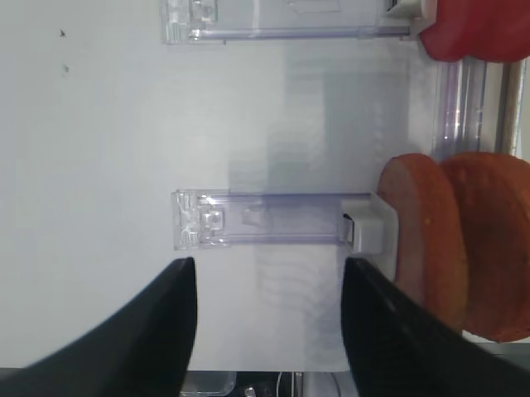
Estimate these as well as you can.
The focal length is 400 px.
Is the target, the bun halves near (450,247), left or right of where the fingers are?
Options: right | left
right
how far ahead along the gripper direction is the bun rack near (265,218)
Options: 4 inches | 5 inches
5 inches
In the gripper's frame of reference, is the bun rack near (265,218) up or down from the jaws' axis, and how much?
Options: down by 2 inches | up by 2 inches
down by 2 inches
